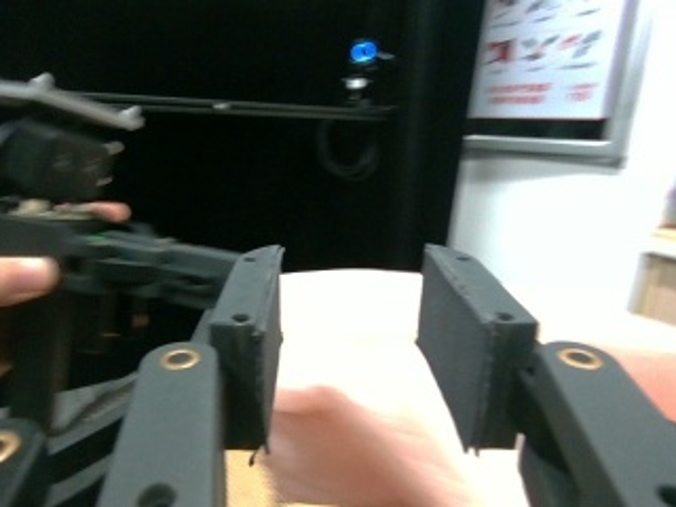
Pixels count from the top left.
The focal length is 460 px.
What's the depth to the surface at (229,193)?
It's about 1.47 m away.
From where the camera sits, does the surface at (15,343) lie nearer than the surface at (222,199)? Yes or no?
yes
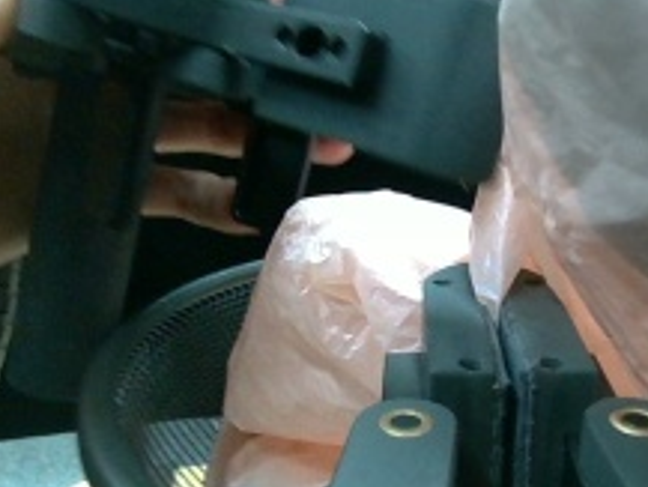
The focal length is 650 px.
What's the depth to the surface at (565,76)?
It's about 0.10 m away.
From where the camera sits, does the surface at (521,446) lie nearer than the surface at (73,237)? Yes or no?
yes
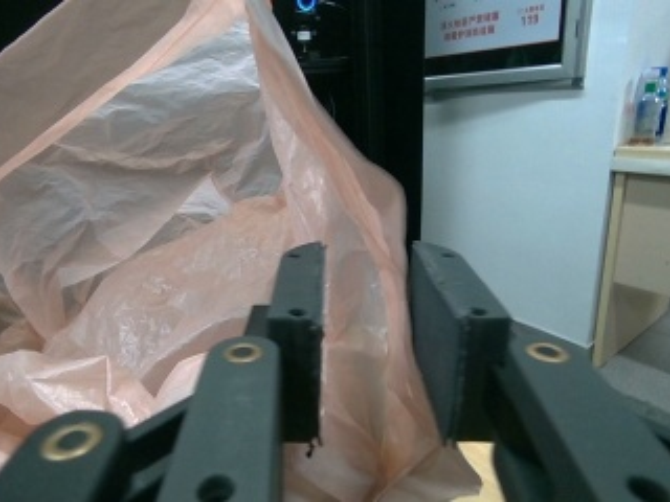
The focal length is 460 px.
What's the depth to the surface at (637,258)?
It's about 1.36 m away.
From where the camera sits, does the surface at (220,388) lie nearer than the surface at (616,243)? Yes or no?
yes
